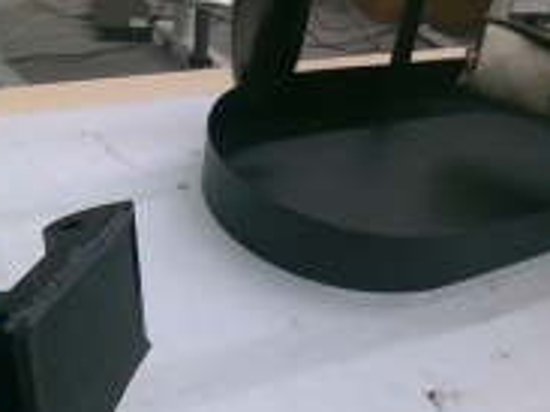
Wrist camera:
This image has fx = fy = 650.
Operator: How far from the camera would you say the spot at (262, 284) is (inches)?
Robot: Looking through the camera, the spot at (262, 284) is about 10 in away.
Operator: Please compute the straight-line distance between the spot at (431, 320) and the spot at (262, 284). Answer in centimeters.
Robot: The straight-line distance between the spot at (431, 320) and the spot at (262, 284) is 7 cm.
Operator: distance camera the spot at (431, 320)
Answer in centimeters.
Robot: Seen from the camera, the spot at (431, 320) lies at a depth of 26 cm.
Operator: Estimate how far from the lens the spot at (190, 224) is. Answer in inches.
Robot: The range from the camera to the spot at (190, 224) is 12 in.
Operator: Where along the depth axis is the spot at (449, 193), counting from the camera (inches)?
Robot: The spot at (449, 193) appears at a camera distance of 14 in.
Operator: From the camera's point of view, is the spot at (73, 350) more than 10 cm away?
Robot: Nope
